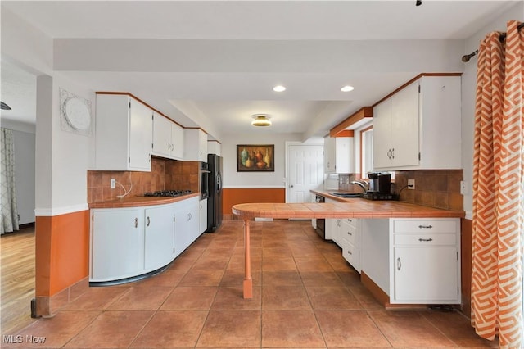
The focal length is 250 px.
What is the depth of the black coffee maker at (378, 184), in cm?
303.9
